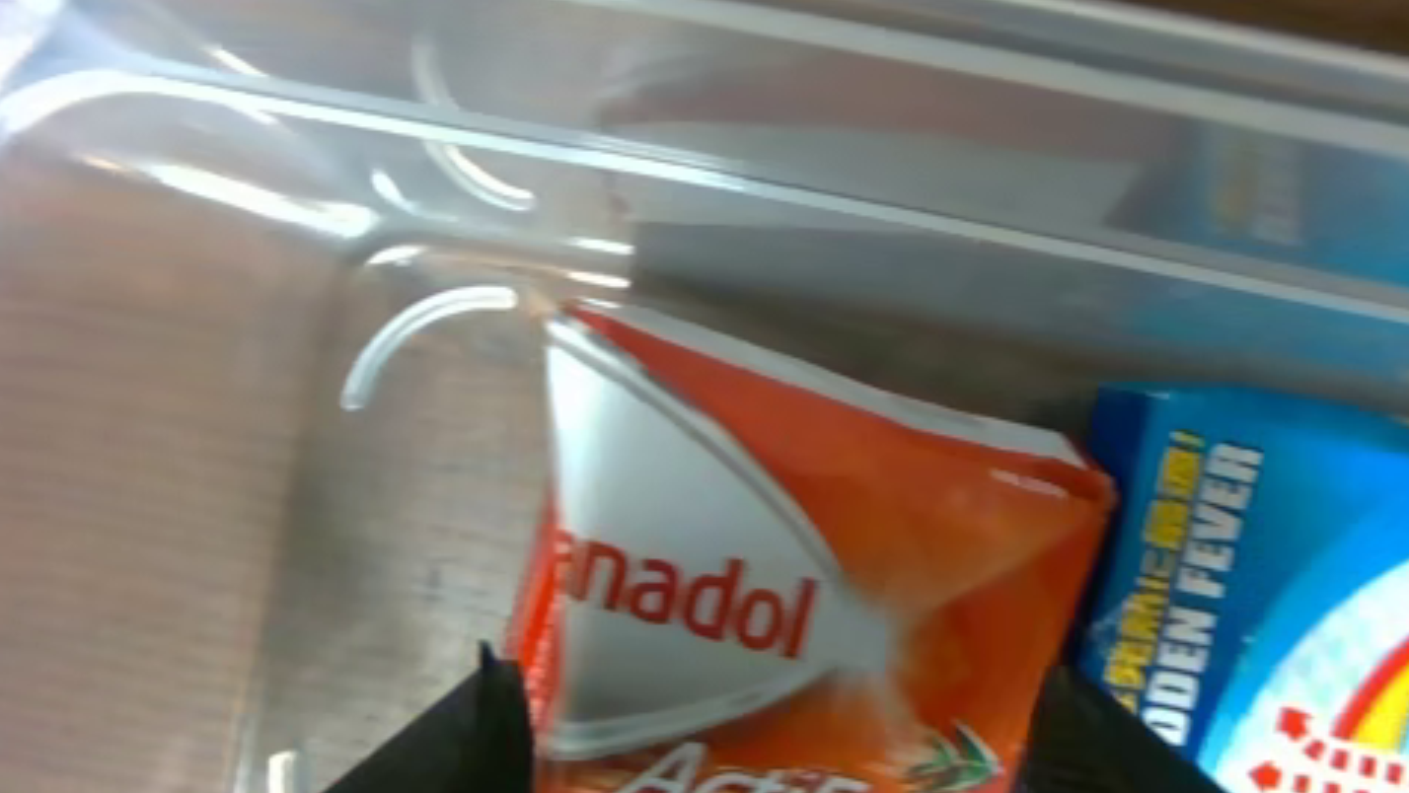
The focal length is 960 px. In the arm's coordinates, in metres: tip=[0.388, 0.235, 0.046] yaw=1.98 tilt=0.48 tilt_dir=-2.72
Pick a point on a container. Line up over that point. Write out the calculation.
Container: pixel (398, 110)
Where the gripper would land: (779, 742)
Gap right in the image ≈ -0.061 m
Gap up in the image ≈ 0.081 m
Image right, in the arm's axes = (cos(yaw), sin(yaw)) = (cos(1.98), sin(1.98)) = (-0.398, 0.917)
Image up, in the arm's axes = (-sin(yaw), cos(yaw)) = (-0.917, -0.398)
Move = gap right × image right + gap up × image up = -0.061 × (-0.398, 0.917) + 0.081 × (-0.917, -0.398) = (-0.050, -0.088) m
New position = tip + move = (0.388, 0.235) + (-0.050, -0.088) = (0.338, 0.147) m
Length of the move = √((-0.050)² + (-0.088)²) = 0.101 m
Lined up before moving (within 0.02 m)? 0.101 ≥ 0.02, so no
